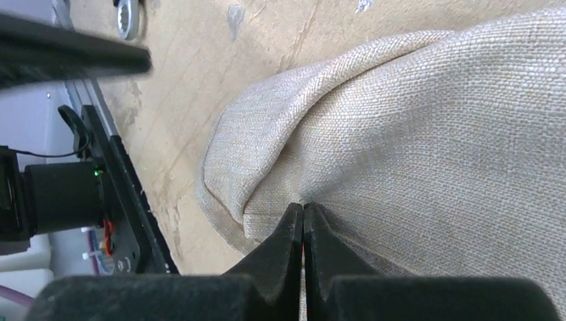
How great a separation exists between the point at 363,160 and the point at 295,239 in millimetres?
35

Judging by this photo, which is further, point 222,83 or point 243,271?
point 222,83

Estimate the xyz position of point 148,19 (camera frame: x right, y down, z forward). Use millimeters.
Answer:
(-100, -104, 284)

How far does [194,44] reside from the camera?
0.230 m

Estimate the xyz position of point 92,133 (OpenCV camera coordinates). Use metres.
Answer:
(-0.191, -0.027, 0.382)

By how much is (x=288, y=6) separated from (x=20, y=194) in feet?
0.903

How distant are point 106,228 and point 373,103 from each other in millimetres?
322

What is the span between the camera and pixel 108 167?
0.351 metres

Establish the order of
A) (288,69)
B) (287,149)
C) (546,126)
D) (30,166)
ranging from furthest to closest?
(30,166) > (288,69) > (287,149) > (546,126)

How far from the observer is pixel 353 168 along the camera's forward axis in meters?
0.122

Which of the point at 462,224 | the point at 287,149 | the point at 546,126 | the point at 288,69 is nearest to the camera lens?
the point at 546,126

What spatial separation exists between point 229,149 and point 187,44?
0.112 meters

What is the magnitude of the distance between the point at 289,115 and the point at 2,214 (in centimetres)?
27.3

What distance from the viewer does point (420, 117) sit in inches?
4.00

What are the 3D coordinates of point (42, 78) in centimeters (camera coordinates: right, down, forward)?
(-7.2, -2.4, 11.5)

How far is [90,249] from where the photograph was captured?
16.94 inches

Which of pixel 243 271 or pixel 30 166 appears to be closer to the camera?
pixel 243 271

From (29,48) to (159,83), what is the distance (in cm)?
16.6

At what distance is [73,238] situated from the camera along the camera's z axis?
526 millimetres

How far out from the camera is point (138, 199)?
322 millimetres

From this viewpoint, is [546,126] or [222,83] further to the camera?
[222,83]

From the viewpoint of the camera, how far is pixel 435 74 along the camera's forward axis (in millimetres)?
94

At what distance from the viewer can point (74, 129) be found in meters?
0.397
